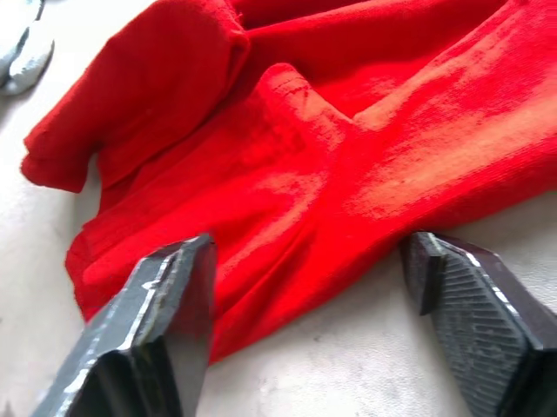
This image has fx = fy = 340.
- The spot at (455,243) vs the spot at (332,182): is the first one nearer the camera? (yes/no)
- yes
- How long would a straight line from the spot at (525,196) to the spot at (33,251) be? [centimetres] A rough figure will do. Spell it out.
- twenty-five centimetres
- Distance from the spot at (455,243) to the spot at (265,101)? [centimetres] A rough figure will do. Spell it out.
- eight centimetres
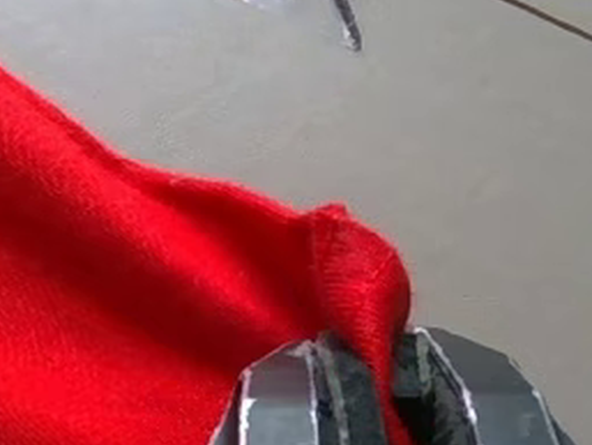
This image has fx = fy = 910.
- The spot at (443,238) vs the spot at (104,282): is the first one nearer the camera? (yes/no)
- no
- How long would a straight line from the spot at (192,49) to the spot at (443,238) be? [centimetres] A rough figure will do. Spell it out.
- five centimetres
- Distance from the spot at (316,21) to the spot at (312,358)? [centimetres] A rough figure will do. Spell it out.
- nine centimetres
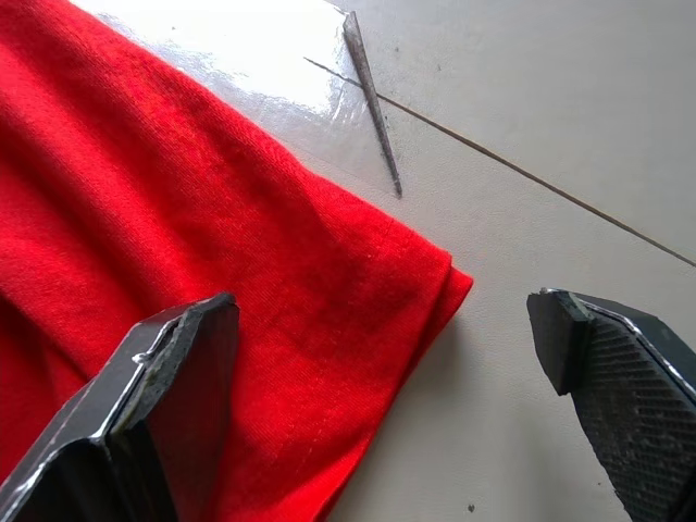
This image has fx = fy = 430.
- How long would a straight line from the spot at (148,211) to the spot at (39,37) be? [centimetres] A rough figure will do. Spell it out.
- six centimetres
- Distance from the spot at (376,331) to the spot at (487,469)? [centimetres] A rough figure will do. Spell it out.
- four centimetres
